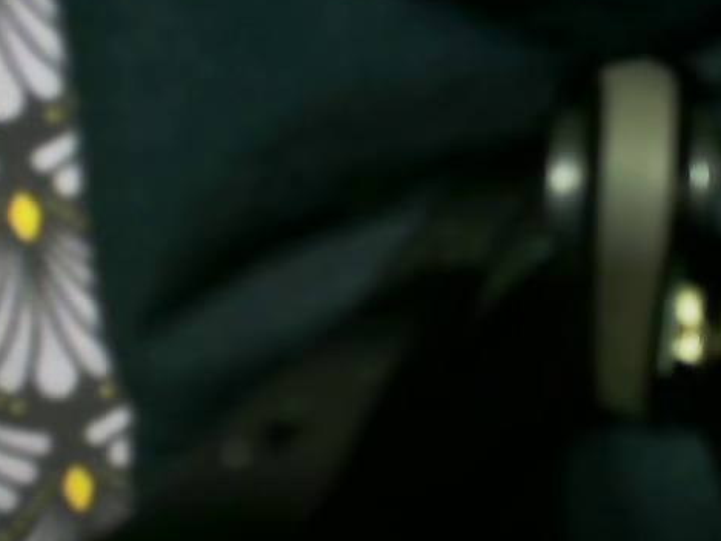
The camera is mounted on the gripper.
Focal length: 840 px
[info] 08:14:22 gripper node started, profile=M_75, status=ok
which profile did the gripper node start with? the gripper node started with profile M_75.
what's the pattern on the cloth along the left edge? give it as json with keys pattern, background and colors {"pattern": "floral, with petal shapes", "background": "dark", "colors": ["white", "yellow"]}
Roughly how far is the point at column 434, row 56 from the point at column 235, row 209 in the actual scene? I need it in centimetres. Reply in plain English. Roughly 3.2 cm.
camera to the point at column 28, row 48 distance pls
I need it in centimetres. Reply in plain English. About 12.3 cm.
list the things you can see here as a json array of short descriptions ["flower-patterned material", "dark teal fabric", "pale beige upright strip", "shiny rounded highlights", "bright yellowish spots"]
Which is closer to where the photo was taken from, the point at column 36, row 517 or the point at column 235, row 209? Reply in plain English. Going with the point at column 235, row 209.
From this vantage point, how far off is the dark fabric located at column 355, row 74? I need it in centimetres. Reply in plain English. I'd estimate 11.0 cm.
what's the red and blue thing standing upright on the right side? it's not red and blue, it's pale beige
